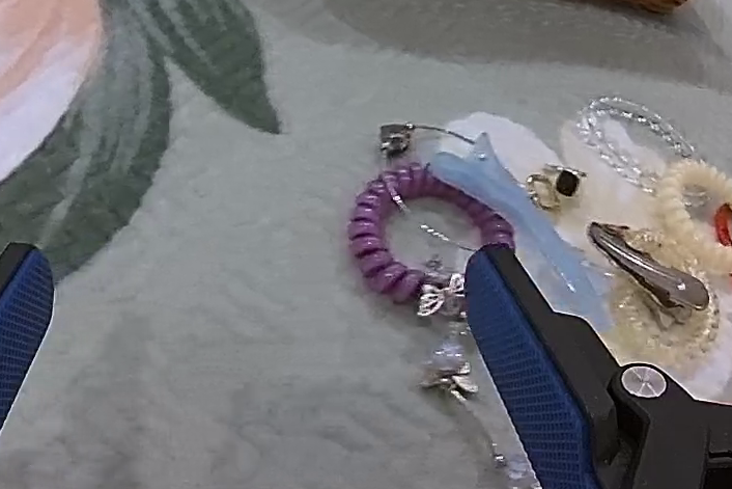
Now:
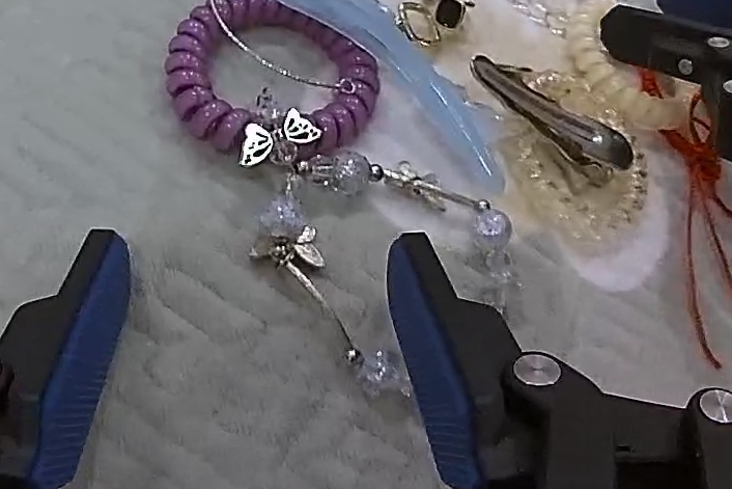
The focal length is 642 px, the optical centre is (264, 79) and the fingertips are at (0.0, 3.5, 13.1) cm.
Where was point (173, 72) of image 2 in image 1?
[357, 237]
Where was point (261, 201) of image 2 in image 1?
[431, 343]
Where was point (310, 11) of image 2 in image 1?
[461, 186]
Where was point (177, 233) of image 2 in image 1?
[364, 367]
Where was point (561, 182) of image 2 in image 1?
[652, 322]
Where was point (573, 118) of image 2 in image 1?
[663, 270]
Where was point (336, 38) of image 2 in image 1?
[481, 209]
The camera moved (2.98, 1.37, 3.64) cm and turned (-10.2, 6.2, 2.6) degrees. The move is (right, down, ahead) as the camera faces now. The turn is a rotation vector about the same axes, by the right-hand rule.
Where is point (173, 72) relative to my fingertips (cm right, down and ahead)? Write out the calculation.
Same point in image 1: (357, 237)
Lens distortion: small
Without the rotation = (357, 237) rotated by (10.2, -6.2, -2.6) degrees = (289, 116)
Shift in x = 289 - 173 = 116 px
Pixels from centre = 289 - 264 = 25 px
Depth = (focal length * move right - pixels from centre * move ahead) / shift = (642 * 2.98 - 25 * 3.64) / 116 = (1913.16 - 91) / 116 = 1822.16 / 116 = 15.7 cm
Right of the camera = (x - centre x) * depth / focal length = (173 - 264) * 15.7 / 642 = -2.2 cm
Down from the camera = (y - centre y) * depth / focal length = (72 - 79) * 15.7 / 642 = -0.2 cm
From the fingertips = (right, down, depth) - fingertips = (-2.2, -0.2, 15.7) - (0.0, 3.5, 13.1) = (-2.2, -3.7, 2.6) cm
Between the fingers? no
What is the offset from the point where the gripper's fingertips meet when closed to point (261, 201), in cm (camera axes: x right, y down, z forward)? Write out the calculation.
Same point in image 1: (431, 343)
Lens distortion: too large to triangulate
Depth ≈ 14.1 cm
Right of the camera = (x - centre x) * depth / focal length = (261 - 264) * 14.1 / 642 = -0.1 cm
Down from the camera = (y - centre y) * depth / focal length = (201 - 79) * 14.1 / 642 = 2.7 cm
From the fingertips = (right, down, depth) - fingertips = (-0.1, 2.7, 14.1) - (0.0, 3.5, 13.1) = (-0.1, -0.8, 1.0) cm
Between the fingers? maybe
